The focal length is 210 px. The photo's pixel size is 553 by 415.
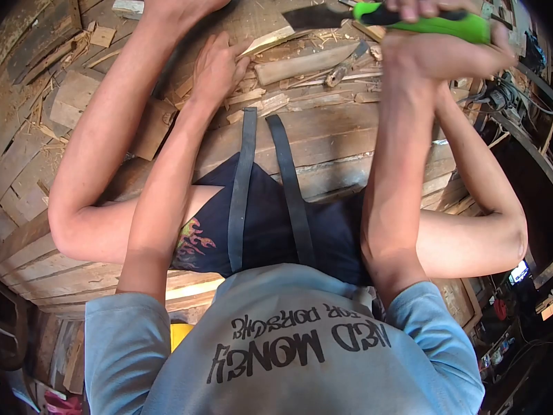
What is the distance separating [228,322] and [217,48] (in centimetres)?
34.9

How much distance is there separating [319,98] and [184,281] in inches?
24.69

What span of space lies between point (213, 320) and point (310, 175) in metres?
0.32

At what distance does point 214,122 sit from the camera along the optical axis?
0.40 metres

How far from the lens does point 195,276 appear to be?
58.9 cm

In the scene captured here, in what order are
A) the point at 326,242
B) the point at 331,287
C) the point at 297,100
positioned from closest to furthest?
the point at 331,287 < the point at 326,242 < the point at 297,100

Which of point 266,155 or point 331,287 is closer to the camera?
point 331,287

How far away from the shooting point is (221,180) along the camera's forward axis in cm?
33.8

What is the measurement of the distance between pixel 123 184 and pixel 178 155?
176mm

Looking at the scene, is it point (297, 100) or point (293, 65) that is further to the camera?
point (297, 100)

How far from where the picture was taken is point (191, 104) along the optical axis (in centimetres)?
26.2

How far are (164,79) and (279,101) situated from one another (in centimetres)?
23.3

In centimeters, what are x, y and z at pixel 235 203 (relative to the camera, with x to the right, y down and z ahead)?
(-6.1, -0.6, 31.9)

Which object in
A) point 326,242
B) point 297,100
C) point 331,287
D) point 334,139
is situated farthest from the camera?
point 297,100

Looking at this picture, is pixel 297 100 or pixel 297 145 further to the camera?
pixel 297 100

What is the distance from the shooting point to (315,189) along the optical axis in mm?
451

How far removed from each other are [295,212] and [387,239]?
138 millimetres

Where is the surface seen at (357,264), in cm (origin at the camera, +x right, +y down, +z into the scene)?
(13.5, 9.2, 32.6)

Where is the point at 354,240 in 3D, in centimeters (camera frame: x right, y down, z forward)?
(12.8, 5.4, 33.1)

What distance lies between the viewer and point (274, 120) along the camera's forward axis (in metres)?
0.37

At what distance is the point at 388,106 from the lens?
0.508 ft

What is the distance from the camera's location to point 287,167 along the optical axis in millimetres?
334

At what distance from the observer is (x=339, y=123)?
375 millimetres
